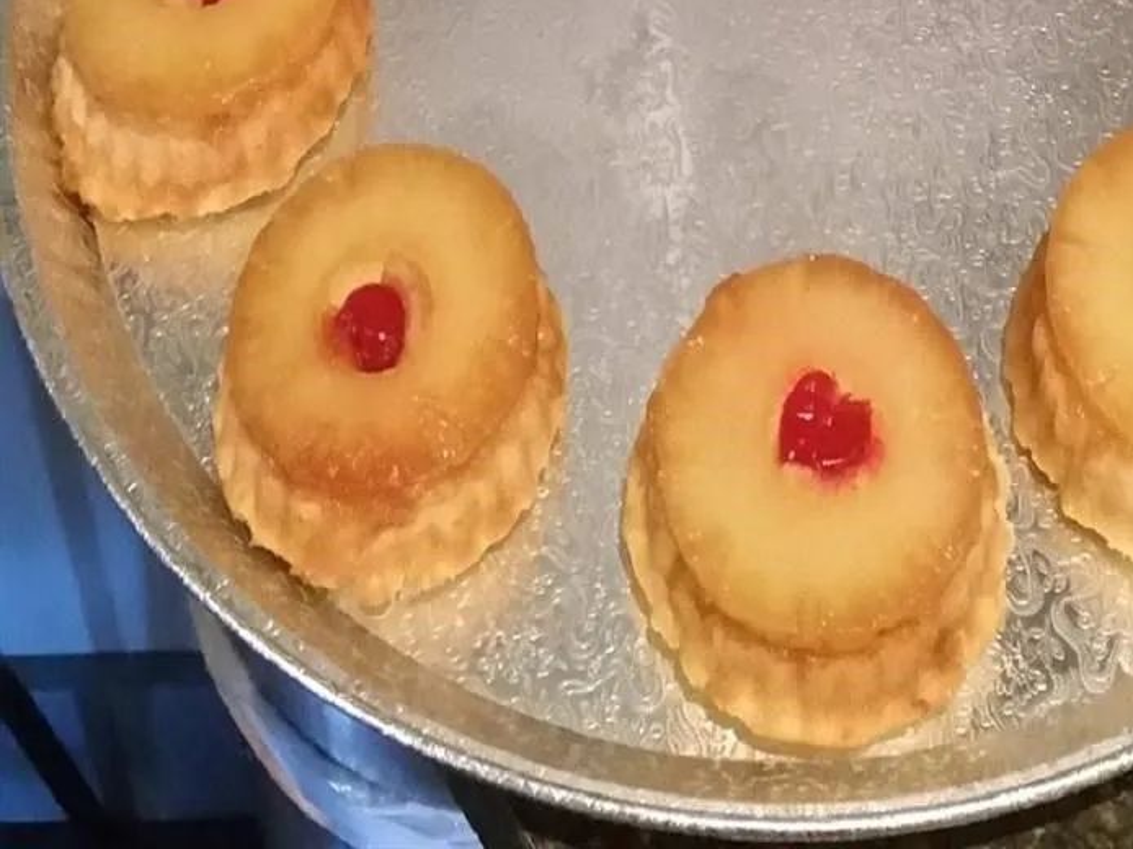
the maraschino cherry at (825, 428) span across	1 inch.
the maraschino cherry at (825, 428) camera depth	27 inches.
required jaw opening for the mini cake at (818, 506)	3 inches.
